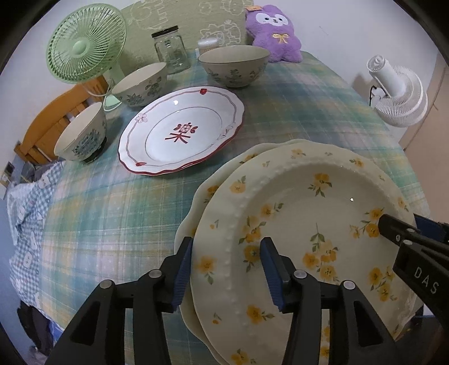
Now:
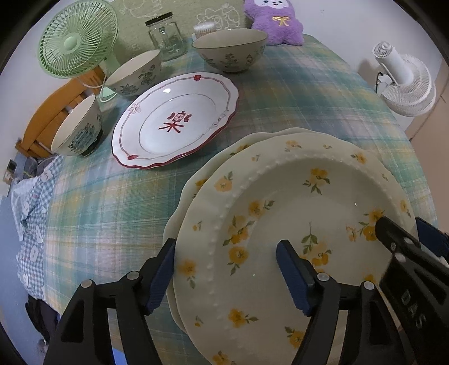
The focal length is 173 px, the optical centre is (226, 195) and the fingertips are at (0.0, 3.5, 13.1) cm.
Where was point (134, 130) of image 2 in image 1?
[140, 138]
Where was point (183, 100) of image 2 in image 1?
[189, 113]
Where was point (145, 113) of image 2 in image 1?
[151, 123]
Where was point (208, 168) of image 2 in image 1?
[219, 175]
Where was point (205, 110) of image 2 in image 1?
[211, 123]
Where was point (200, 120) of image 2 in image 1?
[207, 132]
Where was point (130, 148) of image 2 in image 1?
[137, 156]
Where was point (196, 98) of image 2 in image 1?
[201, 111]
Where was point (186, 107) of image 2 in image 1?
[192, 120]
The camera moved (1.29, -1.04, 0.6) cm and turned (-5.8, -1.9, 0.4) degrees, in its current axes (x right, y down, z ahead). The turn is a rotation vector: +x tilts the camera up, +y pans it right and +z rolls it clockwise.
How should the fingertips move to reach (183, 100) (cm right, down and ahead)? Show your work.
Match in image 1: (189, 113)
Lens distortion: too large to triangulate
Depth ≈ 22.5 cm
Right of the camera ≈ -6.3 cm
Down from the camera ≈ -14.2 cm
From the fingertips = (right, down, depth) − fingertips = (-6.3, -14.2, 22.5) − (0.0, 3.5, 13.1) = (-6.3, -17.7, 9.4) cm
Between the fingers? no
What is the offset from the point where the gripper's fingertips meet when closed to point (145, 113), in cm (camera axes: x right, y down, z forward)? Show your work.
Match in image 1: (151, 123)
Lens distortion: too large to triangulate
Depth ≈ 22.3 cm
Right of the camera ≈ -12.4 cm
Down from the camera ≈ -12.7 cm
From the fingertips = (right, down, depth) − fingertips = (-12.4, -12.7, 22.3) − (0.0, 3.5, 13.1) = (-12.4, -16.2, 9.2) cm
Between the fingers? no
